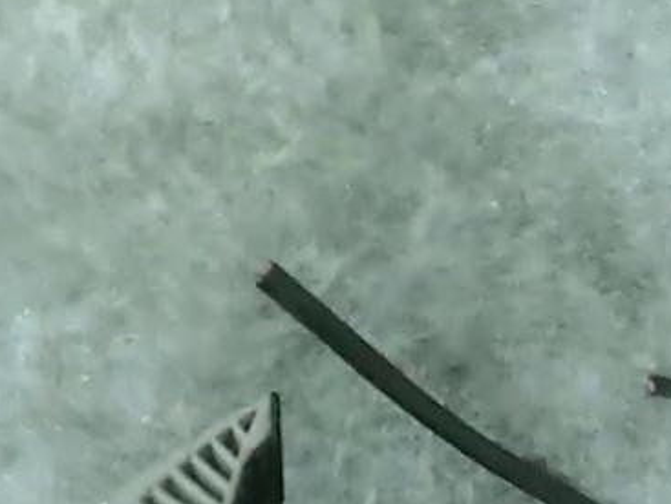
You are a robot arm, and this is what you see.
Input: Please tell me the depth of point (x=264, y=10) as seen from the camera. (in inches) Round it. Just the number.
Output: 5
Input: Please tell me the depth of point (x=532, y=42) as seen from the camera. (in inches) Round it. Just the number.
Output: 5
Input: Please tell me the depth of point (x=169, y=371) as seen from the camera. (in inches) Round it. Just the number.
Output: 5
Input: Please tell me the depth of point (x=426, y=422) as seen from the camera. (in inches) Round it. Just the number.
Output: 5
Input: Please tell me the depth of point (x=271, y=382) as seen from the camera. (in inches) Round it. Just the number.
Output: 5
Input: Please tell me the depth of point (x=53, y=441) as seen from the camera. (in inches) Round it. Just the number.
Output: 5
